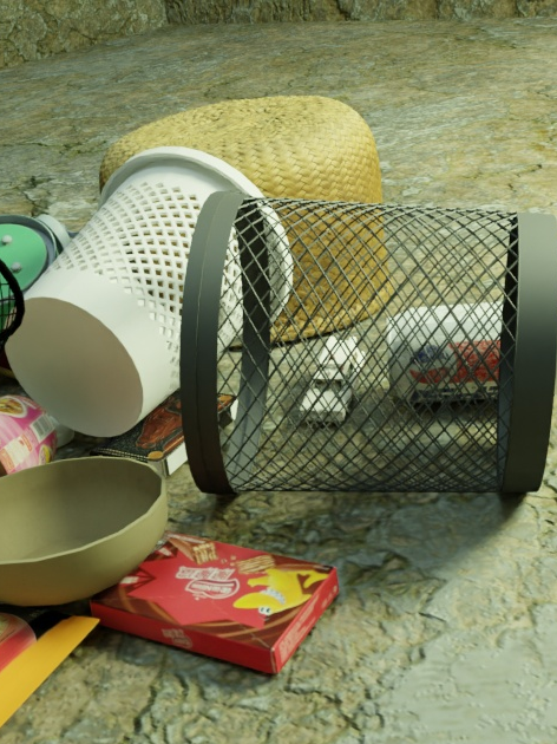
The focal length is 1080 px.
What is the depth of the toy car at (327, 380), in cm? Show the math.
Endpoints: (352, 335), (317, 424)
Real size ≈ 8.1 cm
Apparent size = sqrt((352 - 317)^2 + (424 - 335)^2) = 96 px
Distance from the camera = focal length * real size / apparent size = 1080 * 8.1 / 96 = 91.1 cm
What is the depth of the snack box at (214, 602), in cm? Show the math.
Endpoints: (91, 599), (299, 646)
Real size ≈ 13.4 cm
Apparent size = sqrt((299 - 91)^2 + (646 - 599)^2) = 213 px
Distance from the camera = focal length * real size / apparent size = 1080 * 13.4 / 213 = 67.9 cm
